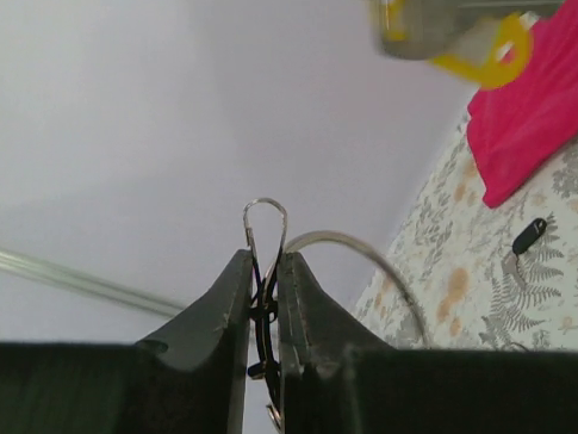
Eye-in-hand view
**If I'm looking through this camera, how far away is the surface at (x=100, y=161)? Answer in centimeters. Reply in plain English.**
Somewhere near 80.9 centimetres.

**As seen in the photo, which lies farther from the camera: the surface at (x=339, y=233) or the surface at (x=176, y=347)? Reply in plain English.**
Farther: the surface at (x=339, y=233)

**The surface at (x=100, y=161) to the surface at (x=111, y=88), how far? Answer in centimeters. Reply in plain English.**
Close to 13.7 centimetres.

